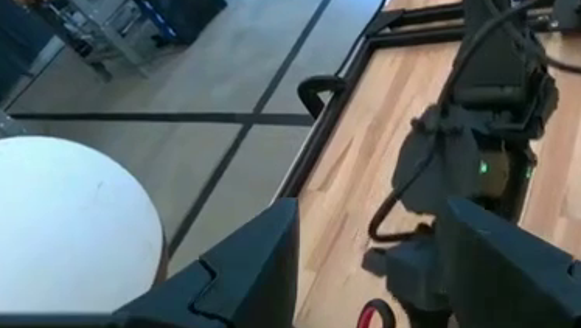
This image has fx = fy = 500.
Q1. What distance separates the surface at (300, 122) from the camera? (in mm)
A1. 2294 millimeters.

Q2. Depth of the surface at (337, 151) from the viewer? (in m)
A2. 0.759 meters.

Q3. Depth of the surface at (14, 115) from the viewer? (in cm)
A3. 452.4 centimeters.

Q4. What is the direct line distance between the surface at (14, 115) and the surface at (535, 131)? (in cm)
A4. 492.1 centimeters.

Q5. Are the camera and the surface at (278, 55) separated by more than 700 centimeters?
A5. No.

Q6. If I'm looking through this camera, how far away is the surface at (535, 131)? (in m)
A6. 0.348 meters.

